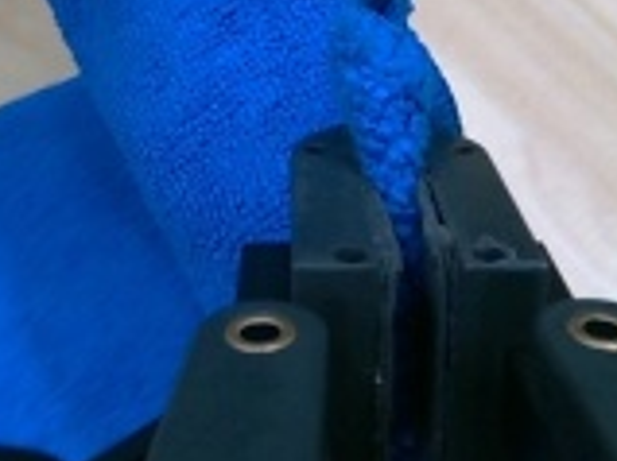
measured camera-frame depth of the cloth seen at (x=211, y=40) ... 11.8 cm
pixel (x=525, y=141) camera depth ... 22.8 cm
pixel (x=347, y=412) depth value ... 7.7 cm
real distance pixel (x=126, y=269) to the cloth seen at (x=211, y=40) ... 9.0 cm
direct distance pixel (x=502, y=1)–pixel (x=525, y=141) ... 5.5 cm
